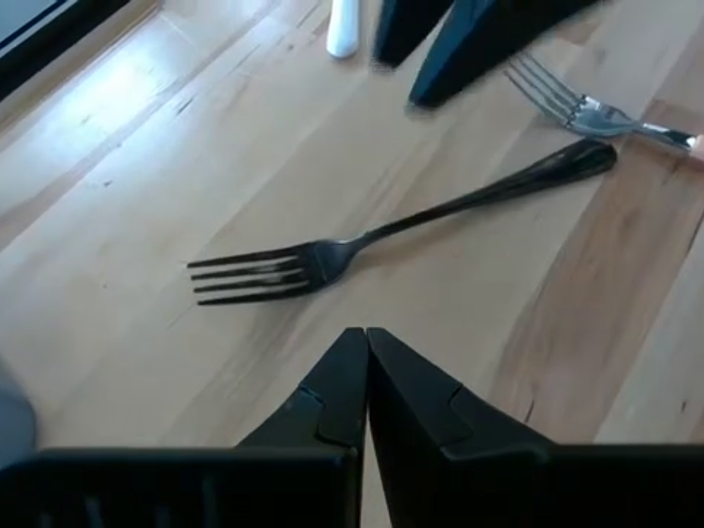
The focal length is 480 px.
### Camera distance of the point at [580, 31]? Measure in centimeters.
28.0 centimeters from the camera.

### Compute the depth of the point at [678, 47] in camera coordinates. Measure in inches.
Roughly 10.6 inches.

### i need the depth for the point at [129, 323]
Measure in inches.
That's 8.2 inches.

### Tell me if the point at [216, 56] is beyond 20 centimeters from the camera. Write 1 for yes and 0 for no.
1

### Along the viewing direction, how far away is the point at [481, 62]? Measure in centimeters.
I'd estimate 16.0 centimeters.

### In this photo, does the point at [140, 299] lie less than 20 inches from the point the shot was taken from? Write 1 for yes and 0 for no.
1

